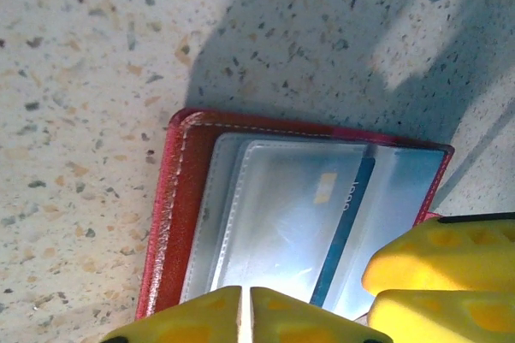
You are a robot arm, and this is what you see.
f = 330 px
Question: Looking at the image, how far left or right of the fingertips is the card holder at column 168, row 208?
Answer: 19 mm to the left to line up with the card holder at column 168, row 208.

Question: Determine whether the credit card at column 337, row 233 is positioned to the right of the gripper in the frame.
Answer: Yes.

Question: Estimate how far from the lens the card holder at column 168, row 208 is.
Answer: Somewhere near 81 mm.

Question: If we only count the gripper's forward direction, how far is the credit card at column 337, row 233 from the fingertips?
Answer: I'd say 40 mm.

